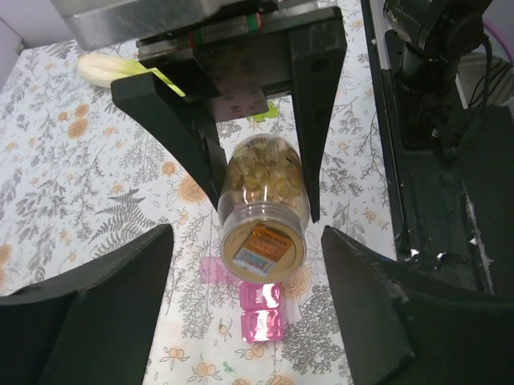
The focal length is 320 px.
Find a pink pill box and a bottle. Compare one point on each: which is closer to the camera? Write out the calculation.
Pink pill box: pixel (255, 297), depth ≈ 31.1 cm
Bottle: pixel (263, 206), depth ≈ 14.8 cm
Depths: 14.8 < 31.1
Closer: bottle
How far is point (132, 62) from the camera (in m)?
0.52
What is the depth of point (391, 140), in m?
0.37
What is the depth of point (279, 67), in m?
0.15
